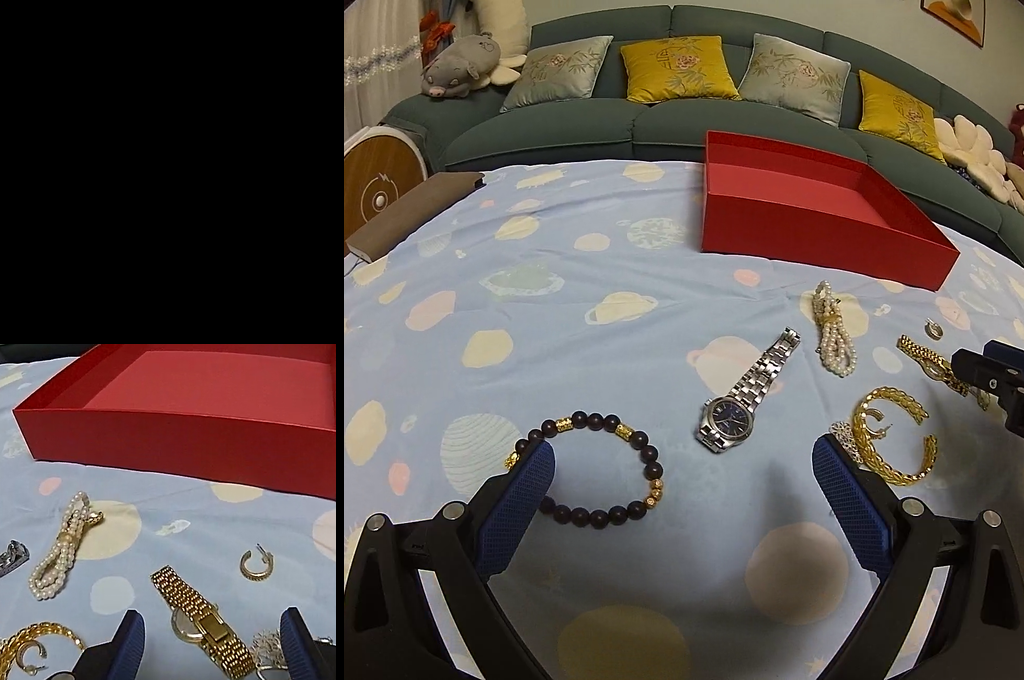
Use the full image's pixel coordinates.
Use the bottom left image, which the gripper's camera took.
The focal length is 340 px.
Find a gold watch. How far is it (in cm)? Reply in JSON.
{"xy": [203, 623], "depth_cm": 14.9}
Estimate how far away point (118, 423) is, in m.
0.201
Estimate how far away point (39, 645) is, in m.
0.148
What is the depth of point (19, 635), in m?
0.149
